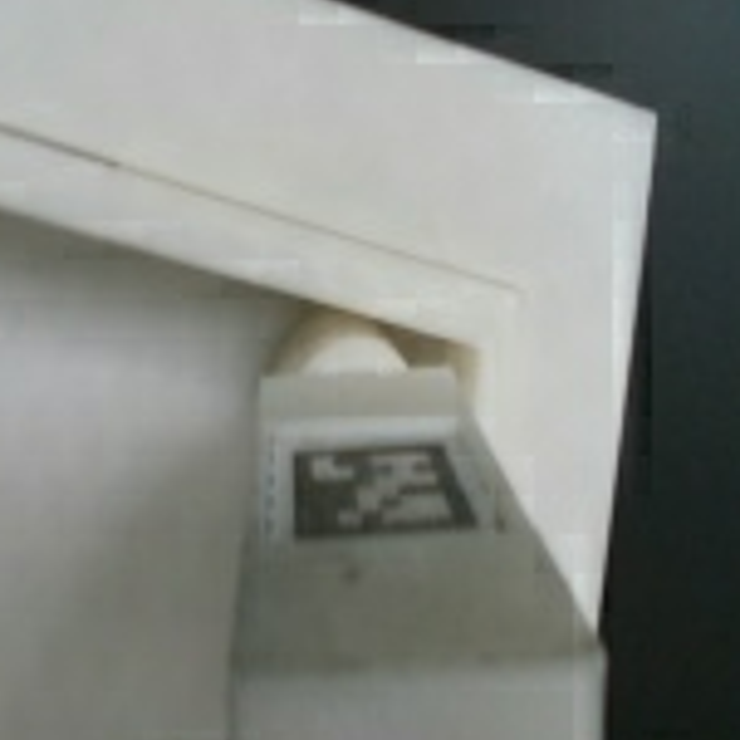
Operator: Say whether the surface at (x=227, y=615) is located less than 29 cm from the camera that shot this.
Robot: yes
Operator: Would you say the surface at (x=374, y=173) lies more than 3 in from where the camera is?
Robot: yes
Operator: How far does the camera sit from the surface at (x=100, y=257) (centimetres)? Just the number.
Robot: 14.8
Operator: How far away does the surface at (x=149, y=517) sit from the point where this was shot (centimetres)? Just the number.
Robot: 15.3
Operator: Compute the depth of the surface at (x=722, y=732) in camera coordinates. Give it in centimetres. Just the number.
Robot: 17.6
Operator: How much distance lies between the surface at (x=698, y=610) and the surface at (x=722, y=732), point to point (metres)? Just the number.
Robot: 0.018
